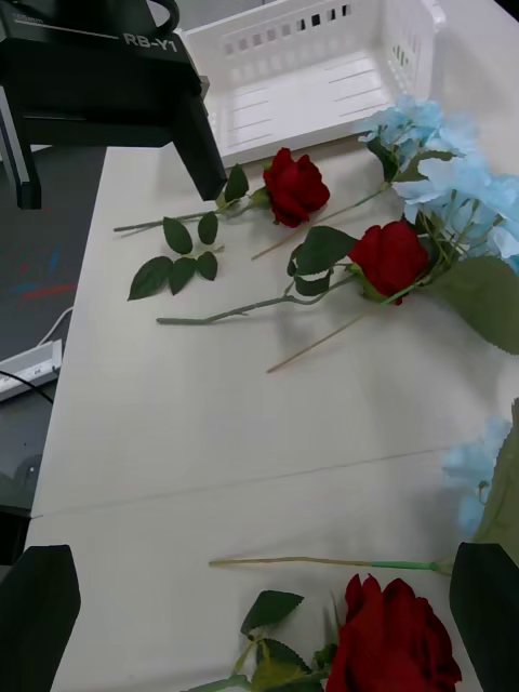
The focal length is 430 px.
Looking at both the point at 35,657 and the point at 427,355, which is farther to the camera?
the point at 427,355

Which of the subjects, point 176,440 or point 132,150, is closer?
point 176,440

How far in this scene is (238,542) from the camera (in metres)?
0.357

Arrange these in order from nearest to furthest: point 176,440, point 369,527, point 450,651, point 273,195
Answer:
point 450,651 → point 369,527 → point 176,440 → point 273,195

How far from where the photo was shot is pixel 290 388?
42.4cm

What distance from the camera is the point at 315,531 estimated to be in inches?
13.63

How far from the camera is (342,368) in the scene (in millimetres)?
421

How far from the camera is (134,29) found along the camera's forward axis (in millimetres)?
212

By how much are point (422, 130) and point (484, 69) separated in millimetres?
291

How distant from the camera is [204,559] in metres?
0.356

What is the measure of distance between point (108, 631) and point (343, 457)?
24.2cm

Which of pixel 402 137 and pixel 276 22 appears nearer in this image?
pixel 402 137

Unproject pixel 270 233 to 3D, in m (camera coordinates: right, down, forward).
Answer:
(0.022, -0.149, 0.554)

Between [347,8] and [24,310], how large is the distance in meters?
1.615

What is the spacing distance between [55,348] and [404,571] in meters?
1.517

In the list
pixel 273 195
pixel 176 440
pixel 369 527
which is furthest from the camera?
pixel 273 195

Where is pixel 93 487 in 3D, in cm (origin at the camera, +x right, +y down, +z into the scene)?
(-16.0, 13.9, 42.1)

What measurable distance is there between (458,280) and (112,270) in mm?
441

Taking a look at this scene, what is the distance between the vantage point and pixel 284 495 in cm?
36.8

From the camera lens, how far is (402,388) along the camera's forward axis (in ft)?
1.290

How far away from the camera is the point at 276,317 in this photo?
476mm

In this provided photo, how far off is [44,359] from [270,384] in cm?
136.6

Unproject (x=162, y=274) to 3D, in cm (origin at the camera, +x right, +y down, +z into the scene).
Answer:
(-11.8, -9.5, 54.9)
